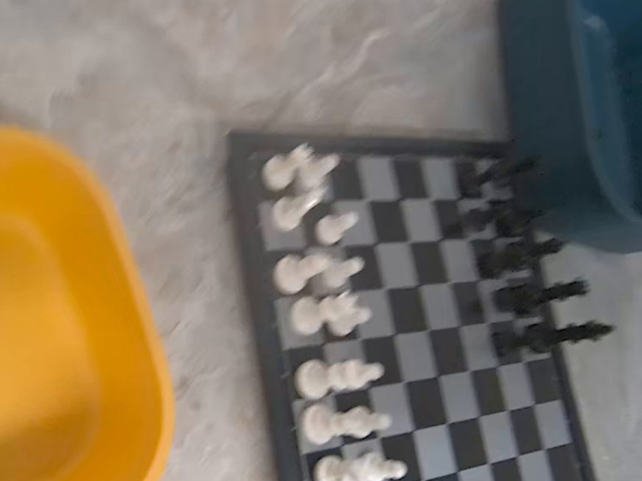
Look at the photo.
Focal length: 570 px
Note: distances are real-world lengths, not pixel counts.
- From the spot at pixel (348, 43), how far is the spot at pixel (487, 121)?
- 0.141 meters.
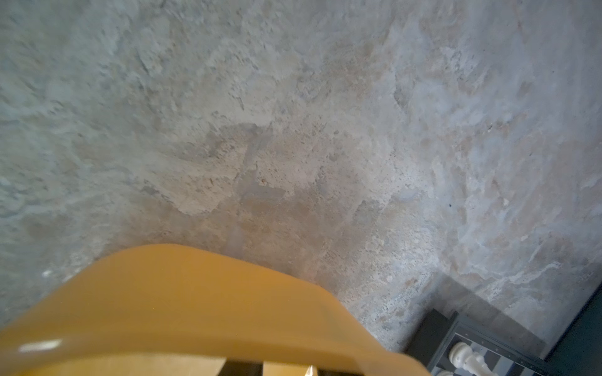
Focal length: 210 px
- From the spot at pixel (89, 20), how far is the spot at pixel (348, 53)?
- 0.106 meters.
